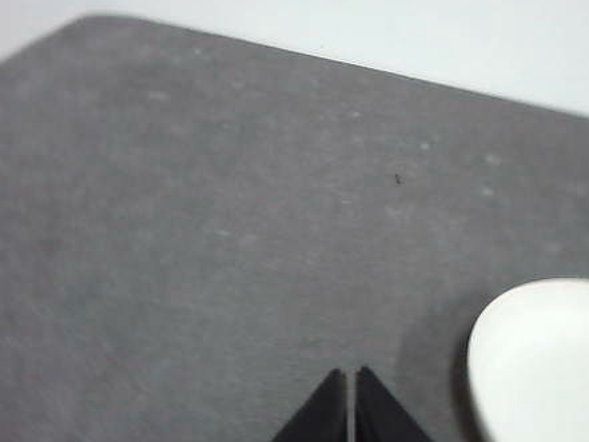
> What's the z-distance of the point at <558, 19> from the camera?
65.3 centimetres
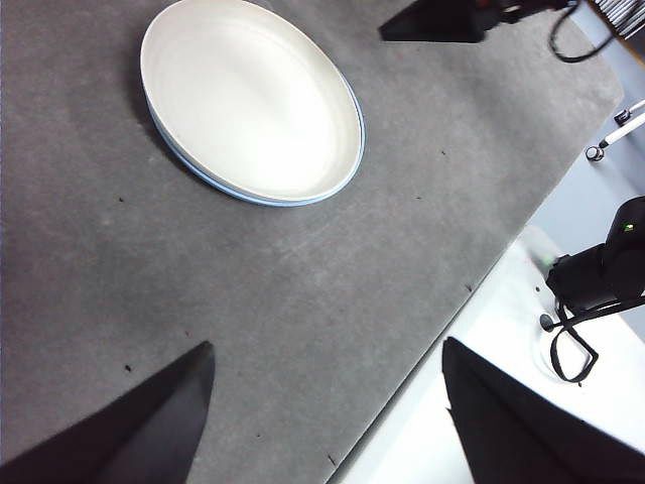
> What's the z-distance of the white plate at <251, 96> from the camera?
43.3 centimetres
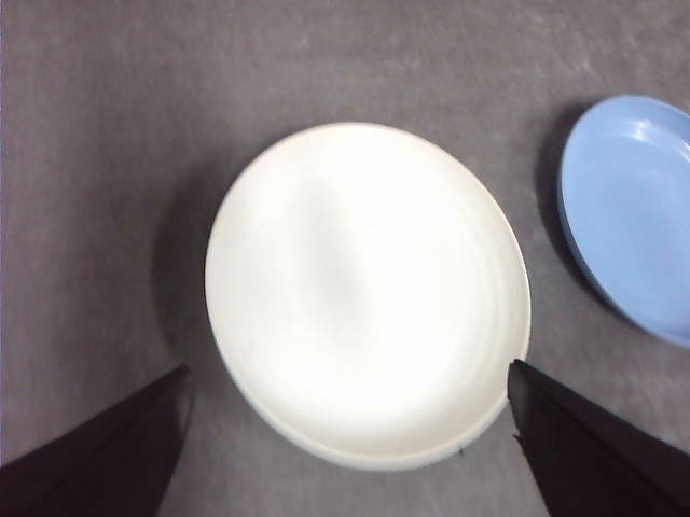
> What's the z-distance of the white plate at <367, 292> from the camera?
31.2 centimetres
